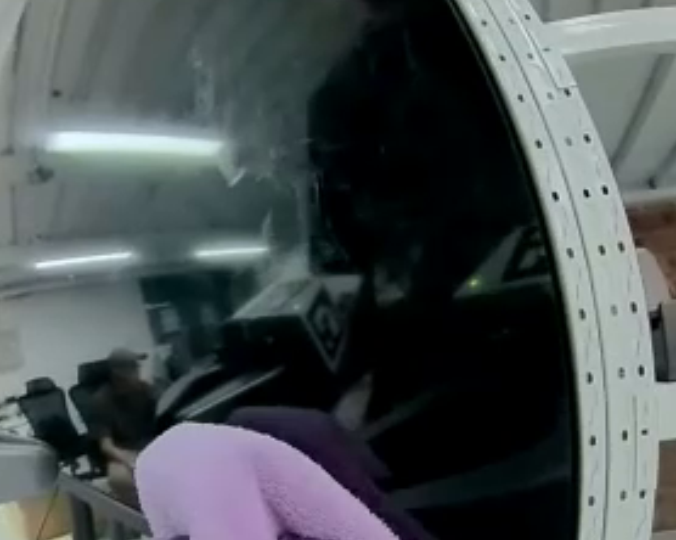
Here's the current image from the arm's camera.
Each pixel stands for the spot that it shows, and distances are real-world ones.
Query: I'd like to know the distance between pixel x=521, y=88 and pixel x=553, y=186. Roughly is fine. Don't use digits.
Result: Thirteen centimetres
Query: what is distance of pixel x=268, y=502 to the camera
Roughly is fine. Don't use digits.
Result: Nine centimetres
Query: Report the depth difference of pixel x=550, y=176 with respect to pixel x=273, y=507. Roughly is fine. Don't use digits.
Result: Thirty-four centimetres
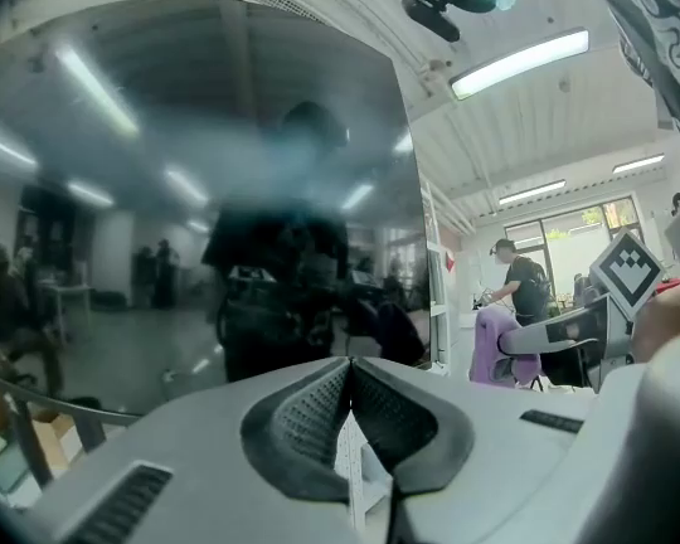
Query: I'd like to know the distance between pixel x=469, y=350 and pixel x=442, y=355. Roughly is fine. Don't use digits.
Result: Seventy centimetres
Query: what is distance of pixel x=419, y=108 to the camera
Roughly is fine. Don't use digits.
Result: One hundred fifty-six centimetres
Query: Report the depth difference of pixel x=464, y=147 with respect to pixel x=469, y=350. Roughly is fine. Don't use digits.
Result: Forty centimetres
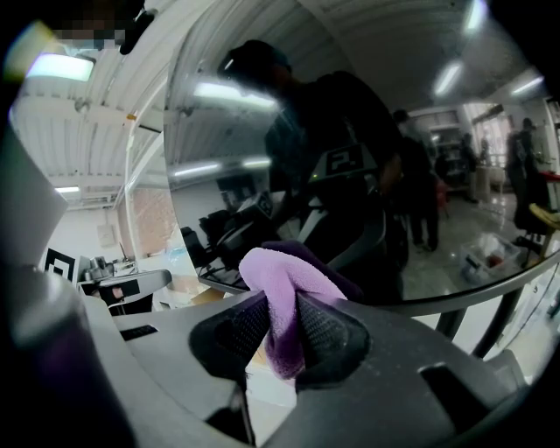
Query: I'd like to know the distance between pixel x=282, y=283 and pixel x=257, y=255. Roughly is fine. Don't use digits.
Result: Three centimetres
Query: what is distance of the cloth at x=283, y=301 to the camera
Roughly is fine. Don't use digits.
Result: Nine centimetres
